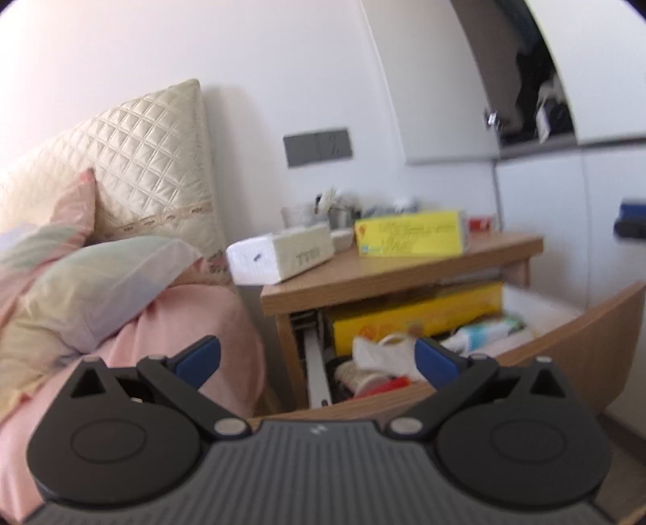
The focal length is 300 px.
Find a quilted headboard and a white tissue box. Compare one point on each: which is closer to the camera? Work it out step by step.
Quilted headboard: at (153, 161), depth ≈ 54.4 cm
White tissue box: at (283, 254), depth ≈ 35.6 cm
Depths: 35.6 < 54.4
Answer: white tissue box
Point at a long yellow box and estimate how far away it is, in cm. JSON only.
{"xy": [416, 315], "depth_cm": 36.8}
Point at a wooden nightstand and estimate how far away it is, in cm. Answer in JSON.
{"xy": [403, 274], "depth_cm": 32.7}
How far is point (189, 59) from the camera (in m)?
0.620
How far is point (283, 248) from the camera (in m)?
0.357
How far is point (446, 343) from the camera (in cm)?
35.3
